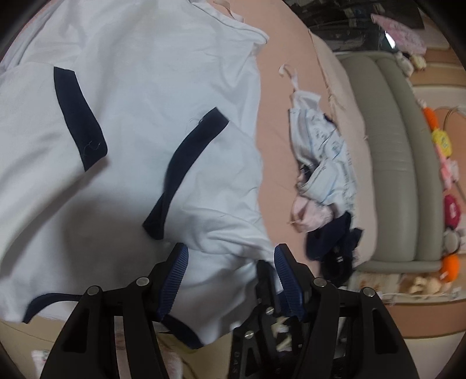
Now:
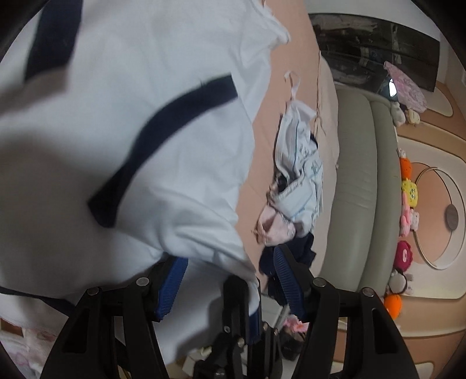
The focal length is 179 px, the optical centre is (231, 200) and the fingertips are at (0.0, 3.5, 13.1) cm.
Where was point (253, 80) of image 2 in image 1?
[244, 96]
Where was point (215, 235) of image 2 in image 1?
[238, 233]
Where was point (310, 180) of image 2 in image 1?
[334, 161]
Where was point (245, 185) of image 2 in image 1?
[263, 187]
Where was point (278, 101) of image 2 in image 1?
[281, 99]
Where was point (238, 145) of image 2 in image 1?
[243, 158]
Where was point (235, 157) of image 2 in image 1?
[244, 168]
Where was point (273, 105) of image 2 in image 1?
[278, 104]
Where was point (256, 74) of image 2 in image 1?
[246, 88]
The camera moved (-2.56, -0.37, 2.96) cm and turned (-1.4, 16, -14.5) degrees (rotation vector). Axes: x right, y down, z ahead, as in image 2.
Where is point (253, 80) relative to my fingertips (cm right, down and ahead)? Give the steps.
In image 1: (244, 96)
Lens distortion: significant, but it mostly cancels in the depth
Corrected for the turn = (244, 96) rotated by (1.4, -16, 14.5) degrees = (221, 91)
Shift in x = 221 - 253 = -32 px
Pixels from centre = 221 - 231 = -10 px
Depth = (focal length * move right - pixels from centre * move ahead) / shift = (179 * (-2.56) - (-10) * 2.96) / (-32) = (-458.24 - (-29.6)) / (-32) = -428.64 / (-32) = 13.4 cm
Right of the camera ≈ 1.9 cm
Down from the camera ≈ -10.7 cm
Offset = (right, down, depth) - fingertips = (1.9, -10.7, 13.4) - (0.0, 3.5, 13.1) = (1.9, -14.2, 0.3) cm
Between the fingers? no
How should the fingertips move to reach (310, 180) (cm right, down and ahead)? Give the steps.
In image 1: (334, 161)
Lens distortion: too large to triangulate
Depth ≈ 32.8 cm
Right of the camera ≈ 15.6 cm
Down from the camera ≈ -3.8 cm
Offset = (right, down, depth) - fingertips = (15.6, -3.8, 32.8) - (0.0, 3.5, 13.1) = (15.6, -7.3, 19.7) cm
Between the fingers? no
